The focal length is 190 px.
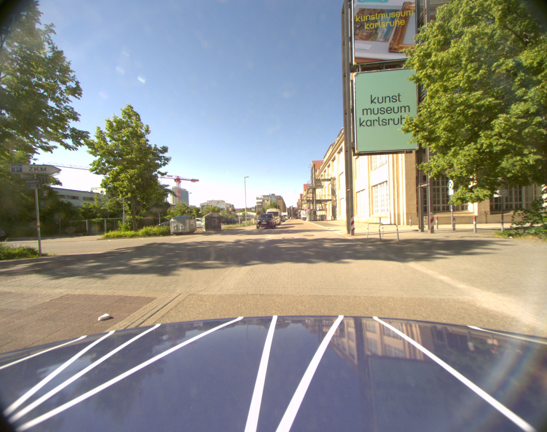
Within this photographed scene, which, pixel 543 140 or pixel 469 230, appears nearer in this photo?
pixel 543 140

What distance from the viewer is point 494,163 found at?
793 centimetres

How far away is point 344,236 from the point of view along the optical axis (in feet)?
44.5

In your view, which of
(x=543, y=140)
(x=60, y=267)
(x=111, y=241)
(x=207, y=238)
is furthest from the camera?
(x=111, y=241)

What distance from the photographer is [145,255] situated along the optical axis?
8034 millimetres

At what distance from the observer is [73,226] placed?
2891 cm

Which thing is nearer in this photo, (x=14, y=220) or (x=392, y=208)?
(x=392, y=208)

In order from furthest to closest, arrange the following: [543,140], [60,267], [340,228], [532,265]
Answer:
1. [340,228]
2. [543,140]
3. [60,267]
4. [532,265]

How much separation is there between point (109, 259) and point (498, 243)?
53.1ft

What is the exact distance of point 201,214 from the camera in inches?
3059

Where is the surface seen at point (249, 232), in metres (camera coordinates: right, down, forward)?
(-2.13, 1.50, 17.53)

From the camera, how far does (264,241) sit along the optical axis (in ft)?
38.7

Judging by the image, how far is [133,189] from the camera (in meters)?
16.2

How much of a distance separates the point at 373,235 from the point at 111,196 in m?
50.8

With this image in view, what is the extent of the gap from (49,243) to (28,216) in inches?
573

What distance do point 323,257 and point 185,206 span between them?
76389mm

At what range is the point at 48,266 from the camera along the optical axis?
6.53 metres

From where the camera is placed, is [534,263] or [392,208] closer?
[534,263]

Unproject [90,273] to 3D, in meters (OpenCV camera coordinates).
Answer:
(-5.20, 1.65, 5.57)

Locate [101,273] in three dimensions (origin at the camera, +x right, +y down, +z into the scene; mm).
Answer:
(-5007, 1671, 5724)

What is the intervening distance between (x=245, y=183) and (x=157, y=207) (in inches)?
1315

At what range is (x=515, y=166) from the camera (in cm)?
663

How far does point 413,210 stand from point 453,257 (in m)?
13.0
